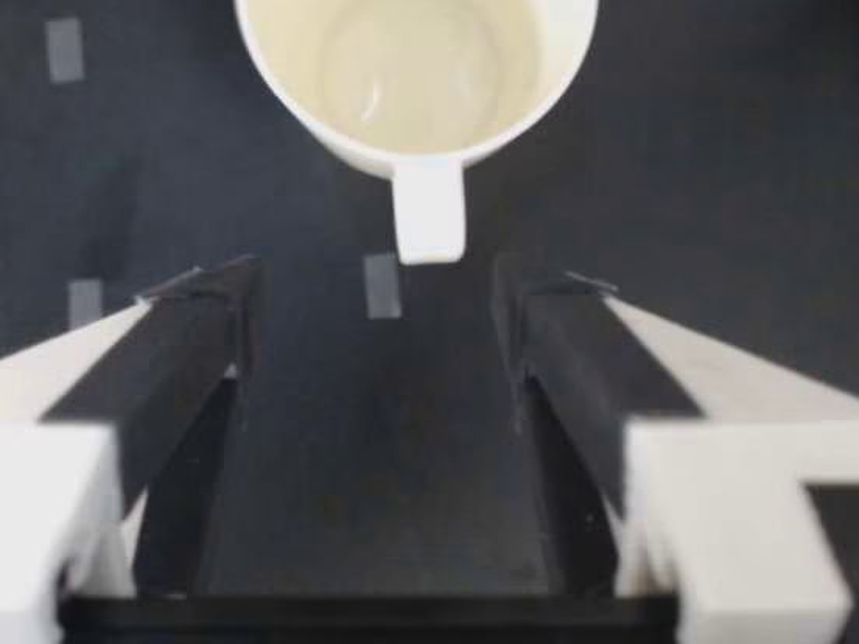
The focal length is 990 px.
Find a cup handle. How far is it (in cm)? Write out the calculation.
Pixel: (430, 207)
Edges: (426, 161), (433, 262)
Size in the image = √((433 − 426)² + (262 − 161)²) = 101 px
Physical size ≈ 2.4 cm
Distance from the camera = focal length × physical size / size in the image = 990 × 2.4 / 101 = 23.5 cm
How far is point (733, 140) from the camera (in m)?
0.300
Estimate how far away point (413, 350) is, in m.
0.296
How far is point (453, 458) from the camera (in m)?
0.294
